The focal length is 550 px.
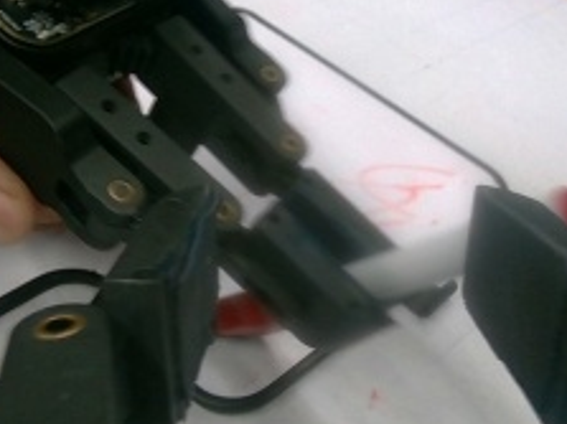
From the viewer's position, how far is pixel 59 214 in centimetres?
12.6

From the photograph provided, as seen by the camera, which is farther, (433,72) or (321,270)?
(433,72)

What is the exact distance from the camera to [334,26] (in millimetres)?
329

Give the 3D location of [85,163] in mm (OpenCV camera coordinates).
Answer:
(-41, -10, 115)

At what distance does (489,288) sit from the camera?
0.312 feet

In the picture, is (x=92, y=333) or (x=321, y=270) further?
(x=321, y=270)

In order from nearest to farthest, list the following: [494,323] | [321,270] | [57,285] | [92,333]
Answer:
[92,333]
[494,323]
[321,270]
[57,285]

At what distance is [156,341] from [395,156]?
192 mm

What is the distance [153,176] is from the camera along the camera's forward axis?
12.0cm

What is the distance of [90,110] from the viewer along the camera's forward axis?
4.69 inches

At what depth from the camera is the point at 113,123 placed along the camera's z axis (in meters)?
0.120

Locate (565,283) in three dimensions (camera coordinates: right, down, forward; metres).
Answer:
(0.039, 0.010, 0.075)

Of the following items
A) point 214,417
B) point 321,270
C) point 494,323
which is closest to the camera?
point 494,323

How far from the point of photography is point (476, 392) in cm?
17.7

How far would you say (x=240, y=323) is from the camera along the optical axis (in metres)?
0.157

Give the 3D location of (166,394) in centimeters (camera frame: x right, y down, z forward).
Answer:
(-1.6, 2.4, 7.4)

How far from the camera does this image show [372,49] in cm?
31.4

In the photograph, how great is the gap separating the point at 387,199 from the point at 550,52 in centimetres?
17.5

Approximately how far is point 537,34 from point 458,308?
8.68 inches

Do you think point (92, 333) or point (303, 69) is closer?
point (92, 333)

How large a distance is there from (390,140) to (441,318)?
9.3 cm
